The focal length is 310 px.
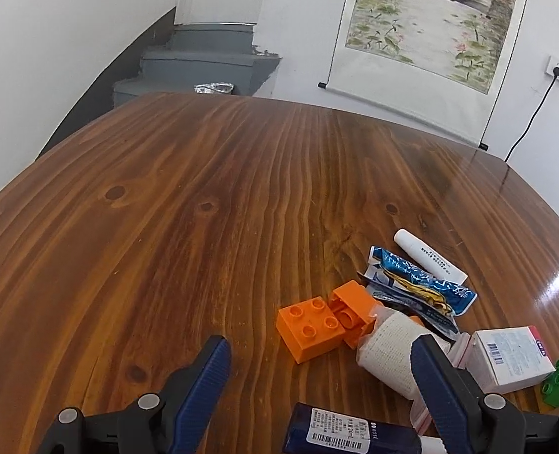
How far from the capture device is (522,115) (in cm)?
86.9

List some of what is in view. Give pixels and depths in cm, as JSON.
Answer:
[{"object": "blue snack packet", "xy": [423, 283], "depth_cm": 19.2}, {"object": "bagged white gauze roll", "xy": [389, 358], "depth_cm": 13.8}, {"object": "dark blue tube", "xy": [353, 437], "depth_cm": 11.3}, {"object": "white tube", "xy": [428, 254], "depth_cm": 25.1}, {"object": "wooden table", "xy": [224, 226], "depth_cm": 27.5}, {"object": "white medicine box", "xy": [510, 360], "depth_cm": 15.0}]

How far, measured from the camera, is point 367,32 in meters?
1.095

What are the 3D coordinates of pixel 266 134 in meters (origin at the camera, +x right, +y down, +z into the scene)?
(-0.024, -0.150, 0.478)

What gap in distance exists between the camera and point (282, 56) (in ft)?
4.545

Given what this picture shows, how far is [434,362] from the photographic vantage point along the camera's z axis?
0.084 metres

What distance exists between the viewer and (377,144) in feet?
1.693

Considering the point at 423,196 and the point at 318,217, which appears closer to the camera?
the point at 318,217

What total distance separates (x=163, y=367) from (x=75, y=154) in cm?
37.7

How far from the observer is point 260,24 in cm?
136.5

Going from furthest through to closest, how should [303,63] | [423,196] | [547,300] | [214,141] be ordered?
[303,63]
[214,141]
[423,196]
[547,300]

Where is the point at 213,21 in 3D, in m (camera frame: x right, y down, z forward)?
(-0.446, -1.278, 1.562)

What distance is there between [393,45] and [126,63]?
1.534 meters

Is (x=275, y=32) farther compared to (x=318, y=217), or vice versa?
(x=275, y=32)

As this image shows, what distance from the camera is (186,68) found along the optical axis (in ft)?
4.865

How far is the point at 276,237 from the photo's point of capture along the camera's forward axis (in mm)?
269

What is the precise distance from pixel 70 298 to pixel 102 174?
0.648 feet

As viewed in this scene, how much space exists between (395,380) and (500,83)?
1.263m
